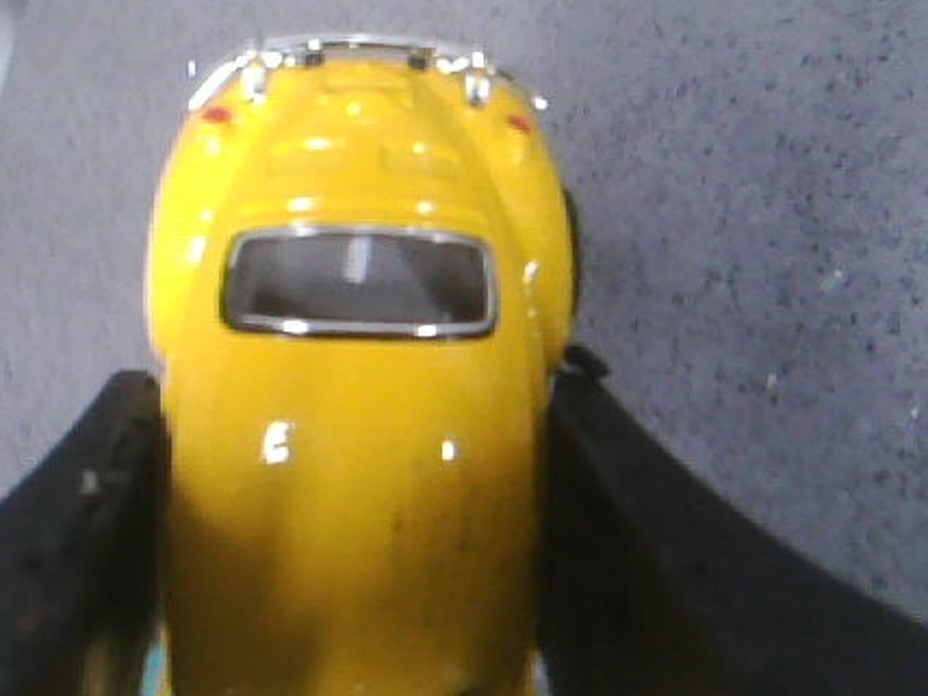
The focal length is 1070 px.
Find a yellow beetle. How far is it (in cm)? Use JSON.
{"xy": [365, 276], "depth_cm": 10.0}
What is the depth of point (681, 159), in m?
0.304
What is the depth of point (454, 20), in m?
0.354
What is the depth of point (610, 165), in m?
0.314
